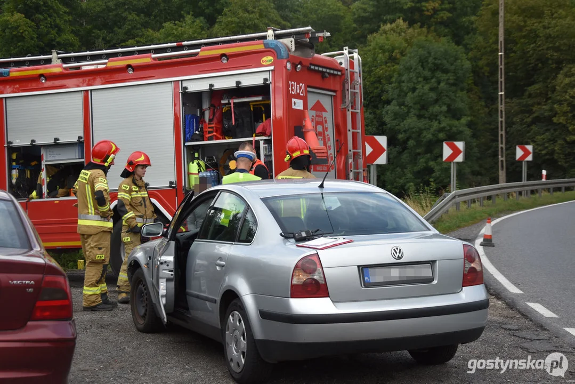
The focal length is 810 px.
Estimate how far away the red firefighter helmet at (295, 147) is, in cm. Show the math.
Edges: (285, 149), (310, 149)
Real size ≈ 28.0 cm
Size in pixels = 310 - 285 = 25 px
Depth = focal length · real size / size in pixels = 810 · 28.0 / 25 = 907.2 cm
